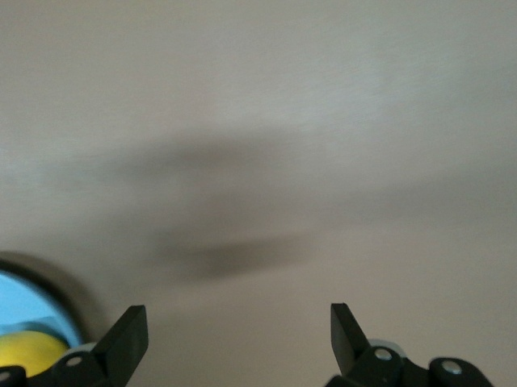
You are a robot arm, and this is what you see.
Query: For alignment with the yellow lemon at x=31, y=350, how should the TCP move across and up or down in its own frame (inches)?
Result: 7.8 inches left, 3.8 inches down
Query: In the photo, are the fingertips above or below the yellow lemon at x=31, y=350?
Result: above
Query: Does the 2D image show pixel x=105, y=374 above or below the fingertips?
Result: below
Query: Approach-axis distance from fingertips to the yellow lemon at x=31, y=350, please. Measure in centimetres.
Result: 11.2 centimetres
